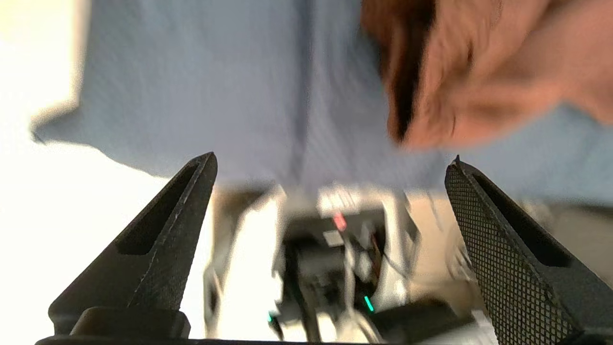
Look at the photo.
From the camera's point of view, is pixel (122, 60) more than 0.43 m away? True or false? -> false
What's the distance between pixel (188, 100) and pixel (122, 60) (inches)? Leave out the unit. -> 1.9
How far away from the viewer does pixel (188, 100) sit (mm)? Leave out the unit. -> 226
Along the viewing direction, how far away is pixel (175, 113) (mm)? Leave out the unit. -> 231
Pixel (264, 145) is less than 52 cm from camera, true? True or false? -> true
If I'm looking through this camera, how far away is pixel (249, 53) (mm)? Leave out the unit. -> 217
